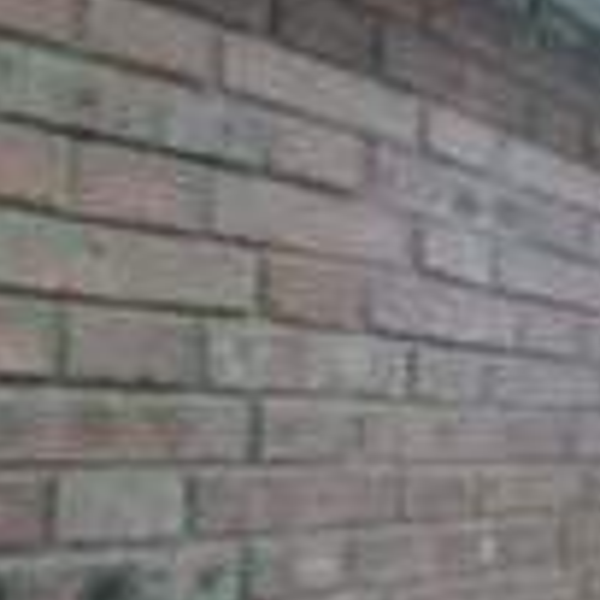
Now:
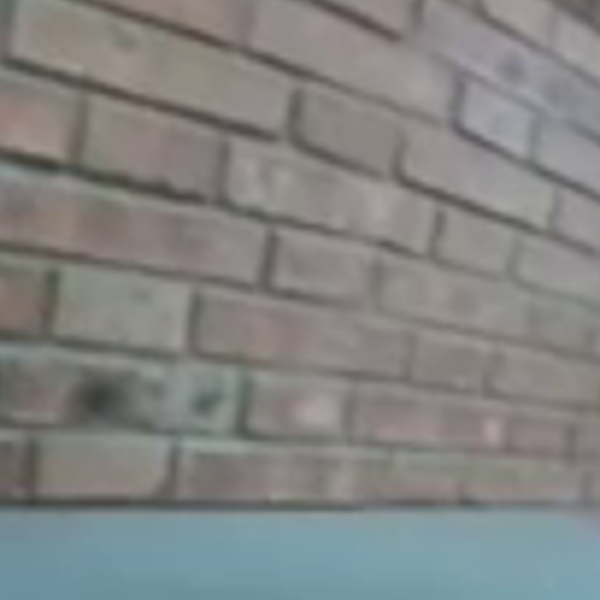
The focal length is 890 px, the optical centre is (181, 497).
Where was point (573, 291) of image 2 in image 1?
[548, 399]
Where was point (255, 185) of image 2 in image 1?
[234, 363]
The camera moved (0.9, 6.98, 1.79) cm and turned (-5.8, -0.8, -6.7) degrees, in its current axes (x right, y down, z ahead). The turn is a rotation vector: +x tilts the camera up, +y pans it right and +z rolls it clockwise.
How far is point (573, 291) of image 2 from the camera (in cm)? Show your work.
Match in image 1: (548, 399)
Lens distortion: too large to triangulate
Estimated depth: about 90.5 cm
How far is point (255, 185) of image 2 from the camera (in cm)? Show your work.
Match in image 1: (234, 363)
Lens distortion: too large to triangulate
Estimated depth: about 65.1 cm
